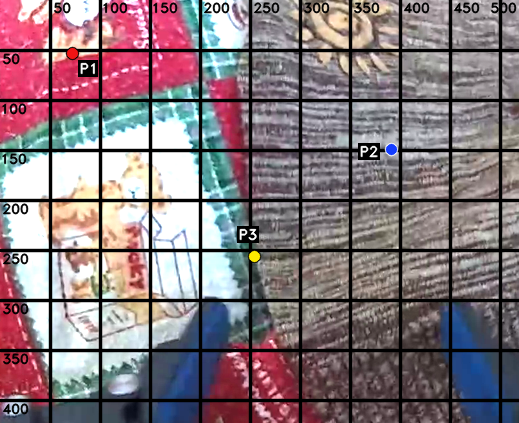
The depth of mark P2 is 5.8 inches.
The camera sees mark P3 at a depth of 5.2 inches.
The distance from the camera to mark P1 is 5.2 inches.
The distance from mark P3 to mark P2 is 2.6 inches.
